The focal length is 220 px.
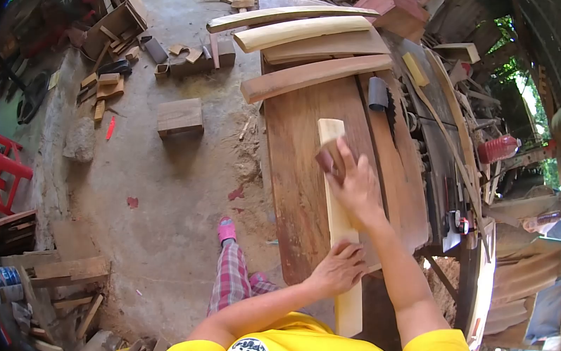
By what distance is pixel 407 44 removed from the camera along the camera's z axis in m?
0.903

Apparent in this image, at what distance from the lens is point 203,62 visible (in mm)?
1287

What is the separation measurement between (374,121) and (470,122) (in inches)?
49.00

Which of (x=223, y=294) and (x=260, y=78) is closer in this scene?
(x=260, y=78)

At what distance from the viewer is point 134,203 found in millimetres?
1108

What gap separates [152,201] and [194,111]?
23.42 inches

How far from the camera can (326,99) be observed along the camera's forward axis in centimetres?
53.6

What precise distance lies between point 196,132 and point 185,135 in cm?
7.2

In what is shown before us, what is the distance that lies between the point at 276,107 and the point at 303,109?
0.069 metres

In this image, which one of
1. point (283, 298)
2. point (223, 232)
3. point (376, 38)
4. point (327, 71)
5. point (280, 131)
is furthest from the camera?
point (223, 232)

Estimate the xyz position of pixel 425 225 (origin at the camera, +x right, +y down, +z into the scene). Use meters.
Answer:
(0.455, 0.161, 0.555)

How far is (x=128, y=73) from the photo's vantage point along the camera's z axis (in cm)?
120.8

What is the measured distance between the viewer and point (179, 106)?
1.134 m

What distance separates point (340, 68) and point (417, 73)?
551mm

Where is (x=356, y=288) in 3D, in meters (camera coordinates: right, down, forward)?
(0.167, 0.253, 0.412)

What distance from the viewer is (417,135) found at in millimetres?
774

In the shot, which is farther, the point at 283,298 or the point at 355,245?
the point at 355,245

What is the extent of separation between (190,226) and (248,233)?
353 mm

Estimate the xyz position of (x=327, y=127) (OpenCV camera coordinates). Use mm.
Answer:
(109, -113, 492)

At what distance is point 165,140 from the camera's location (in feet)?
3.952

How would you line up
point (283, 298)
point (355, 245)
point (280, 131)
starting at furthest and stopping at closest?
point (280, 131)
point (355, 245)
point (283, 298)

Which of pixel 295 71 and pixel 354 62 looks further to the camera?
pixel 354 62

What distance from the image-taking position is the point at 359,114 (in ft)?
1.827
